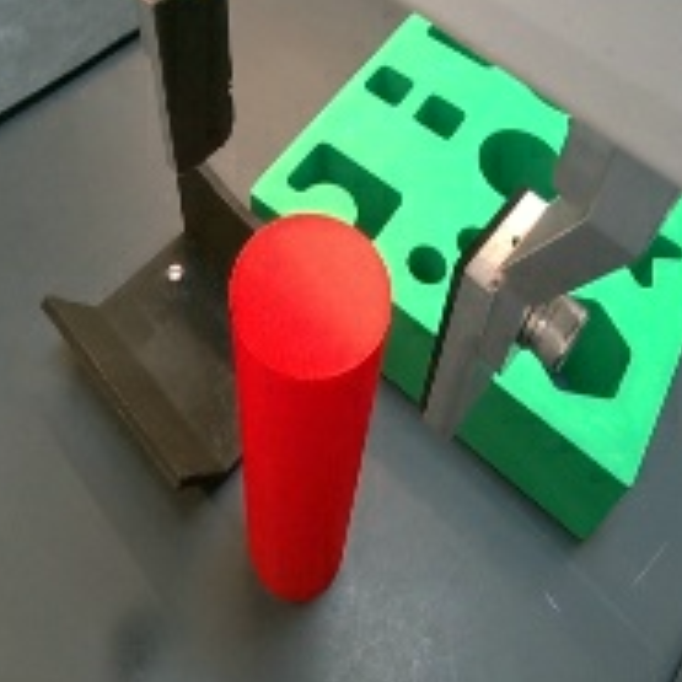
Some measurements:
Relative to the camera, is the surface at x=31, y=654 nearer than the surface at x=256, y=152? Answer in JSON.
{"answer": true}
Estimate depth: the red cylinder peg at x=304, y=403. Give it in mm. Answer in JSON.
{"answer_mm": 172}
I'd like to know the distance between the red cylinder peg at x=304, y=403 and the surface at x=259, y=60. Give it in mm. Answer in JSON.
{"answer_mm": 365}
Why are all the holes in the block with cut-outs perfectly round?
They aren't all round; some are squarish and one is hexagonal.
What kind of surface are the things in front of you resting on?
They are on a smooth, dark grey surface.
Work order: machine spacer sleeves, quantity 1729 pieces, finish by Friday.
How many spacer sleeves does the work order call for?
1729 pieces
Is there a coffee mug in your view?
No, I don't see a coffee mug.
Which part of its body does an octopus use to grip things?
The suckers on its arms
